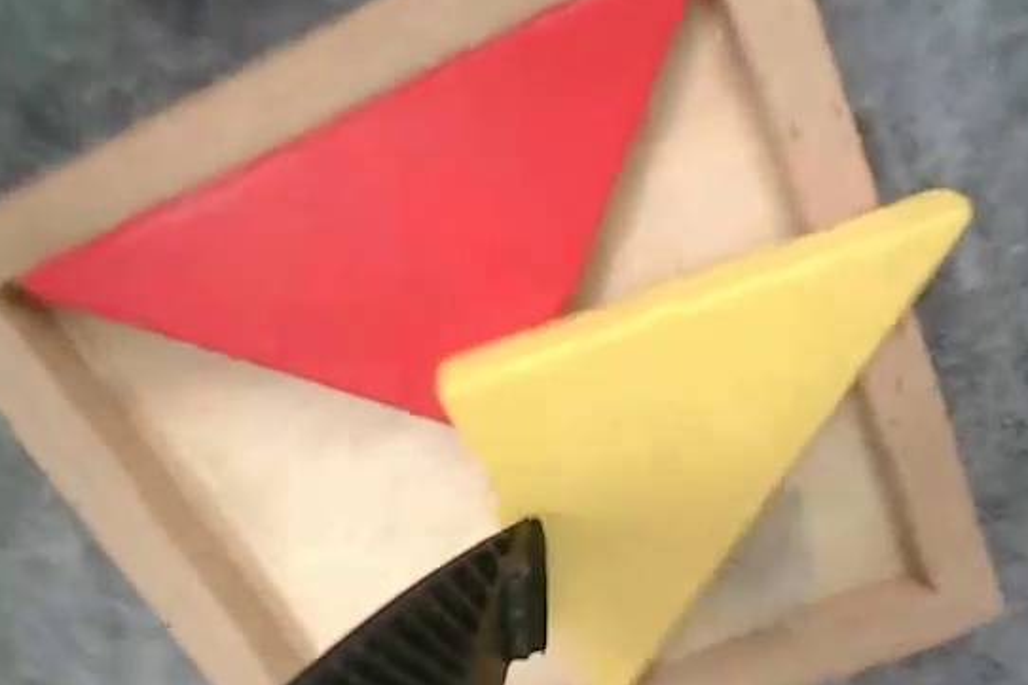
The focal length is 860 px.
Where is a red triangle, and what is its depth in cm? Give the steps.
Location: (422, 230)
Edge pixels: (351, 111), (468, 345)
Apparent size = √((468 - 351)² + (345 - 111)²) = 262 px
Actual size ≈ 3.4 cm
Distance from the camera = focal length × actual size / apparent size = 860 × 3.4 / 262 = 11.2 cm
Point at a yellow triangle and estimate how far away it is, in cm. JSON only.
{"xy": [640, 424], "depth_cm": 12.2}
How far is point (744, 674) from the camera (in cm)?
15.0
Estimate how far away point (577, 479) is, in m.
0.126
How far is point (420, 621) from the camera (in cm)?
10.2
